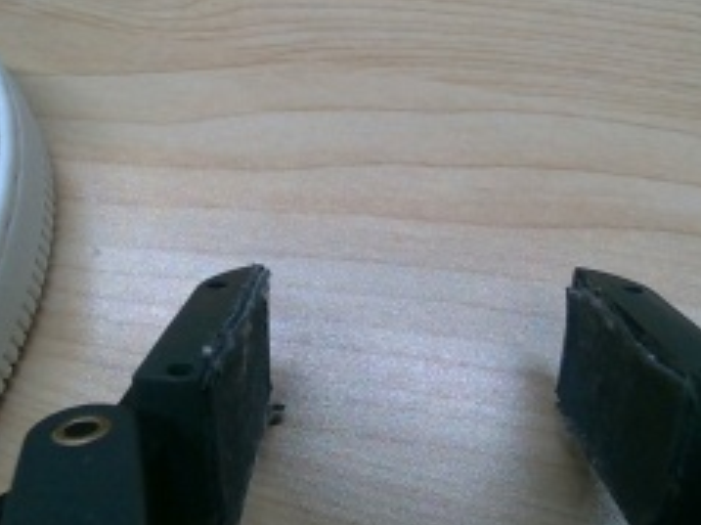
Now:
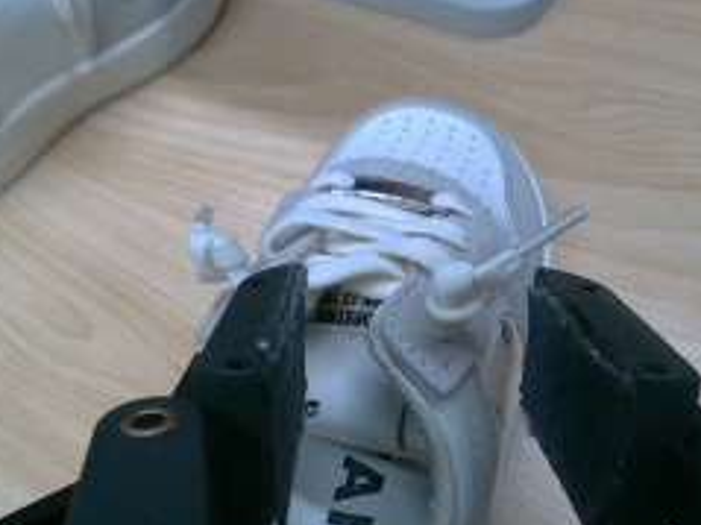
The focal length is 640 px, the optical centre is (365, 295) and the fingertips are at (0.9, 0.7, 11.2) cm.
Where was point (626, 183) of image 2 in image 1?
[184, 67]
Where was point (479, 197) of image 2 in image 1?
out of view
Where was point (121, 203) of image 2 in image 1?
out of view
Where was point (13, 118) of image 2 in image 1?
out of view
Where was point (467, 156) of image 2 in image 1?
out of view
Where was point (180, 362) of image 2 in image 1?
out of view
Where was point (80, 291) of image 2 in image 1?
out of view
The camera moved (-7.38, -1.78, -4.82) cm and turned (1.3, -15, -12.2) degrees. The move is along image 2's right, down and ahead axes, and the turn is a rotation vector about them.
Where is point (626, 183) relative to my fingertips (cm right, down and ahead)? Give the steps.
Same point in image 1: (184, 67)
Lens distortion: small
With the camera's turn undone = (184, 67) rotated by (-1.3, 15, 12.2) degrees = (404, 75)
Parallax in x = 404 - 626 = -222 px
Pixels from centre = 404 - 365 = 39 px
Depth = (focal length * move right - pixels from centre * move ahead) / parallax = (640 * (-7.38) - 39 * (-4.82)) / (-222) = (-4723.2 - (-187.98)) / (-222) = -4535.22 / (-222) = 20.4 cm
Right of the camera = (x - centre x) * depth / focal length = (626 - 365) * 20.4 / 640 = 8.3 cm
Down from the camera = (y - centre y) * depth / focal length = (183 - 295) * 20.4 / 640 = -3.6 cm
Offset = (right, down, depth) - fingertips = (8.3, -3.6, 20.4) - (0.9, 0.7, 11.2) = (7.4, -4.3, 9.2) cm
Between the fingers? no
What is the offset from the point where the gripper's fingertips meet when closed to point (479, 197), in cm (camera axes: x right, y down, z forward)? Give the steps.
Same point in image 1: out of view, so can't triangulate
Depth ≈ 15.9 cm
Right of the camera = (x - centre x) * depth / focal length = (479 - 365) * 15.9 / 640 = 2.8 cm
Down from the camera = (y - centre y) * depth / focal length = (197 - 295) * 15.9 / 640 = -2.4 cm
Offset = (right, down, depth) - fingertips = (2.8, -2.4, 15.9) - (0.9, 0.7, 11.2) = (1.9, -3.1, 4.7) cm
Between the fingers? no
